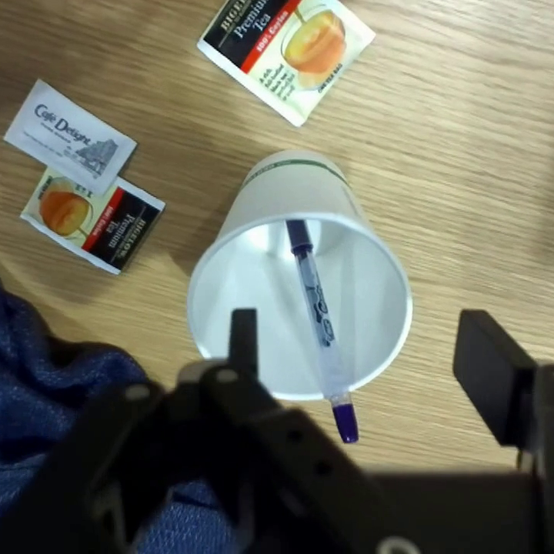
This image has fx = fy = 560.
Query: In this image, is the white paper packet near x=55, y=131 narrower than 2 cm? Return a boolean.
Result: False
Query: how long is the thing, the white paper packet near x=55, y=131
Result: Approximately 5.6 cm.
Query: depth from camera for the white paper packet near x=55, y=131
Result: Approximately 28.5 cm.
